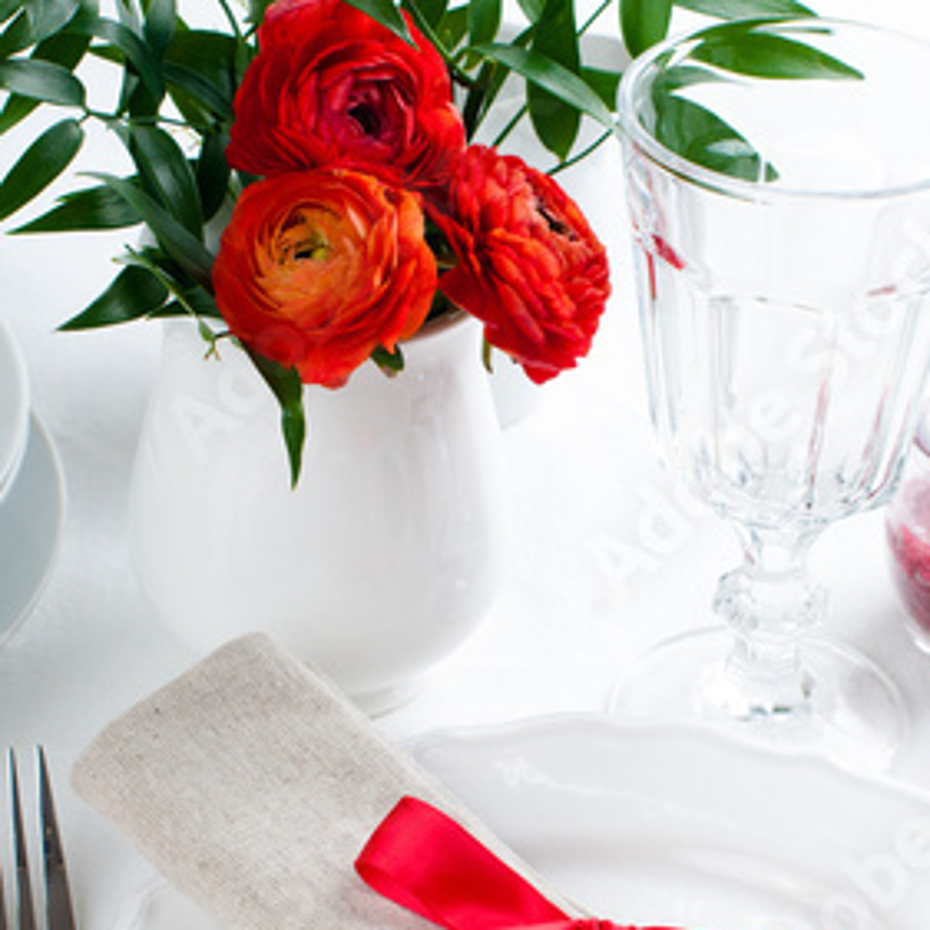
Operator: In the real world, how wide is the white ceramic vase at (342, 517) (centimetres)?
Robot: 9.6
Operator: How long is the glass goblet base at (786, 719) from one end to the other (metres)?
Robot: 0.079
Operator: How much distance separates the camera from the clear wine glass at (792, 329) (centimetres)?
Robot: 70.1
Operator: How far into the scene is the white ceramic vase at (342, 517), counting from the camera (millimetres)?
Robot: 729
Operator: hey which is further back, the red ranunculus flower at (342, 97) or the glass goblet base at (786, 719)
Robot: glass goblet base
